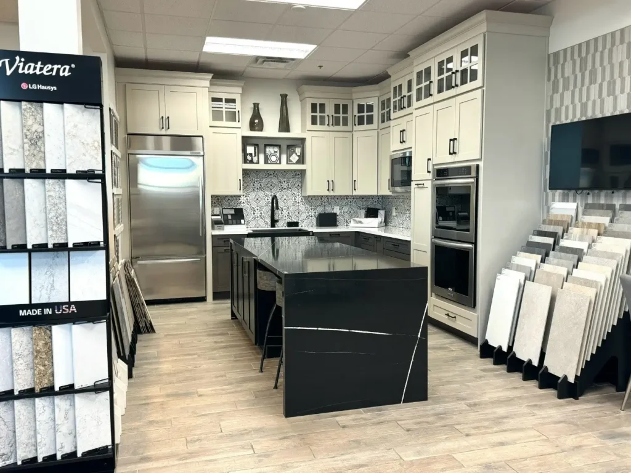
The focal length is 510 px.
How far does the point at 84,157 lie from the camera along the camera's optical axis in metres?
2.32

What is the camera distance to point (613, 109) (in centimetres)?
376

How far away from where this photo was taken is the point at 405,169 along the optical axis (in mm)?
5836

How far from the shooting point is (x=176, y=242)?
625 cm

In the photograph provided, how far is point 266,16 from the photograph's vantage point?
14.9 feet

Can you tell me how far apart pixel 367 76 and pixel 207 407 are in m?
5.08

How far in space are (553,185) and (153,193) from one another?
432cm

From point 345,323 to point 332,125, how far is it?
440cm

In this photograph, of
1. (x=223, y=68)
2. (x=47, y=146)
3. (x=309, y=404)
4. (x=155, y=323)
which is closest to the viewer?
(x=47, y=146)

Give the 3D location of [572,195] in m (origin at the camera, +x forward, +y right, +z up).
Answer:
(4.14, 2.07, 0.33)

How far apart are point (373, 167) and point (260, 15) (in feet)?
9.86

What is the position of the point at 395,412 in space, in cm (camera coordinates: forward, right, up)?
(319, 49, -109)

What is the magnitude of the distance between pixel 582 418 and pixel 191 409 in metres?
2.39

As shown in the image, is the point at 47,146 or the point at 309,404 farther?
the point at 309,404

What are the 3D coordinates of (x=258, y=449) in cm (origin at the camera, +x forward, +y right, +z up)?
(274, -30, -113)

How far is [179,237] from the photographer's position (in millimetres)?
6246

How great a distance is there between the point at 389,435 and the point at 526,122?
292 cm

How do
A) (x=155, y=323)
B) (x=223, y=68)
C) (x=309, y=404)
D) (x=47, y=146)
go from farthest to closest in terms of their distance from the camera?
(x=223, y=68)
(x=155, y=323)
(x=309, y=404)
(x=47, y=146)

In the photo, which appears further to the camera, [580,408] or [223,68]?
[223,68]

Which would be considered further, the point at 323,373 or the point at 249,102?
the point at 249,102

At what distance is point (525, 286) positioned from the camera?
3.85 m

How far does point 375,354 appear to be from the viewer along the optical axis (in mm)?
3254

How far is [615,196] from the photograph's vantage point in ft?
12.4
